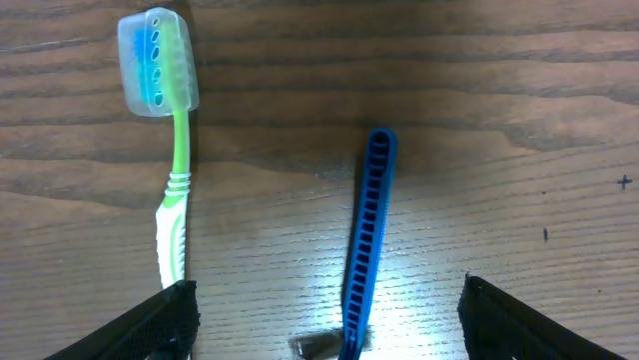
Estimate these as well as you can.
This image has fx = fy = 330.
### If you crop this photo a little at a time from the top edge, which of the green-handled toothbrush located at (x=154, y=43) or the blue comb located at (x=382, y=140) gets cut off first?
The green-handled toothbrush

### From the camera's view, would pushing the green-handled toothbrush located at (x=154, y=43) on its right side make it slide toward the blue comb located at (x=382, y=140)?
No

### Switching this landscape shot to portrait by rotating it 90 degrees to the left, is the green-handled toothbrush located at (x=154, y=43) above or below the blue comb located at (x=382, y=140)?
Below

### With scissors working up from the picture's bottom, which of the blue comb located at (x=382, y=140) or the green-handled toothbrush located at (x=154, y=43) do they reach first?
The blue comb

